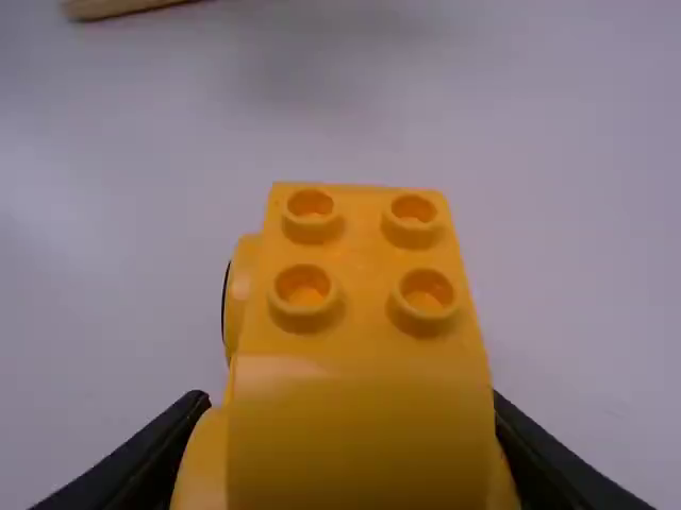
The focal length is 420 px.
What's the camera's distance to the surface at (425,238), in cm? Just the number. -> 7.3
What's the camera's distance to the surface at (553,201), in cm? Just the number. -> 17.0
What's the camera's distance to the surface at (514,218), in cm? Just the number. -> 16.7
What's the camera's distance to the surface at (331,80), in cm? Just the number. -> 25.0
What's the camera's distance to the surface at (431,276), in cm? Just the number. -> 6.7
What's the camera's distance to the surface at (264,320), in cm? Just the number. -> 6.2
